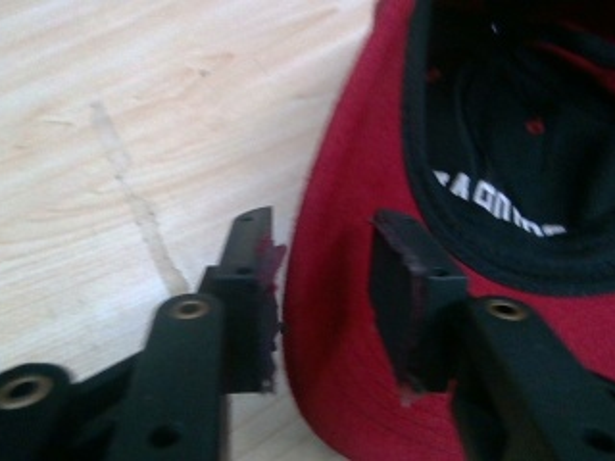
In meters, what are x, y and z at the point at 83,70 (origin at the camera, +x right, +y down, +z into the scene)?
(-0.134, -0.096, 0.242)

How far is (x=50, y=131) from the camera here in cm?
22.2

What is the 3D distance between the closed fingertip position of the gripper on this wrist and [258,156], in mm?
110

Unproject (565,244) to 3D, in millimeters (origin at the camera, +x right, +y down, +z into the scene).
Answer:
(107, 6, 178)

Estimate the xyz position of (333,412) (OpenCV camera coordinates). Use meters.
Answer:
(0.007, 0.050, 0.116)

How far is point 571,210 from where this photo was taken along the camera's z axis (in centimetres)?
18.9

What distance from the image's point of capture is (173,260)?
18.6 centimetres

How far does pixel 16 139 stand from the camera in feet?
0.722

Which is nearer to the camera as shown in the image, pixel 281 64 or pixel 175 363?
pixel 175 363

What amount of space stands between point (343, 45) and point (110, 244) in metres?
0.170

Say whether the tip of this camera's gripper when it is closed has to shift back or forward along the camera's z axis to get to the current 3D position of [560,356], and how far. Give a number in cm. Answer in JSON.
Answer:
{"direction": "back", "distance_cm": 5.2}

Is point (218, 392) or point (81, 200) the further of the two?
point (81, 200)

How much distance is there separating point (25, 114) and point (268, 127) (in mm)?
141

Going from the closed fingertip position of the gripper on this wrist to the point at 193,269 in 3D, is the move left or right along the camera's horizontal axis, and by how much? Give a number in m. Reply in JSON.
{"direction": "left", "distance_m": 0.054}

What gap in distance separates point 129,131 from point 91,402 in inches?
7.45

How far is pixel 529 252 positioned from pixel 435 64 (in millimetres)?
112

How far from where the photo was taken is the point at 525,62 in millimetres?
228

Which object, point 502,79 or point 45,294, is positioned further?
point 502,79

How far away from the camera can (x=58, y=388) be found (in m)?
0.056

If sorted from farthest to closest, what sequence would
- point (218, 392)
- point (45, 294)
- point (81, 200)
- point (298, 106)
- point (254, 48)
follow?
1. point (254, 48)
2. point (298, 106)
3. point (81, 200)
4. point (45, 294)
5. point (218, 392)

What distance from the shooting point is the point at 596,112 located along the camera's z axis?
212 mm

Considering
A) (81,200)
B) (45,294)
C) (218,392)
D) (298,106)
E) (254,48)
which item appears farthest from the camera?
(254,48)

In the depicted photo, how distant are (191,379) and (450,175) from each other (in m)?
0.162

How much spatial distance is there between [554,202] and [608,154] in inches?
1.44

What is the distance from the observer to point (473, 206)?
0.602 ft

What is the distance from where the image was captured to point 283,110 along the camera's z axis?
0.732ft

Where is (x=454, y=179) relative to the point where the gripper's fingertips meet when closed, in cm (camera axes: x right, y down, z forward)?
(6.2, -3.0, 7.5)
